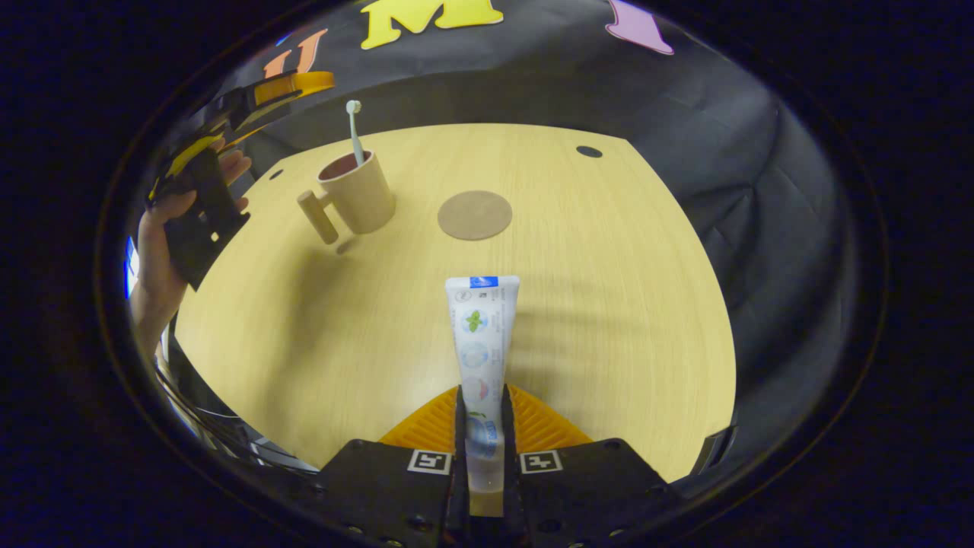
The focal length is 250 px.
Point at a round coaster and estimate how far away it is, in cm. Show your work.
Position in the image: (475, 215)
Edges: (437, 215), (512, 215)
Apparent size = 512 − 437 = 75 px
Physical size ≈ 9.6 cm
Depth = focal length × physical size / apparent size = 250 × 9.6 / 75 = 32.0 cm
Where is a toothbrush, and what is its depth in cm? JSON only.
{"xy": [358, 149], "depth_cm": 22.9}
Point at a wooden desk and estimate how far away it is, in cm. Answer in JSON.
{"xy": [608, 305], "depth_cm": 22.8}
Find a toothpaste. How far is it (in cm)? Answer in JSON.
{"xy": [481, 334], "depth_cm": 11.9}
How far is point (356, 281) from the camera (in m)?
0.257
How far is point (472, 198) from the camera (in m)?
0.321
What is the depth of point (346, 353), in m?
0.211
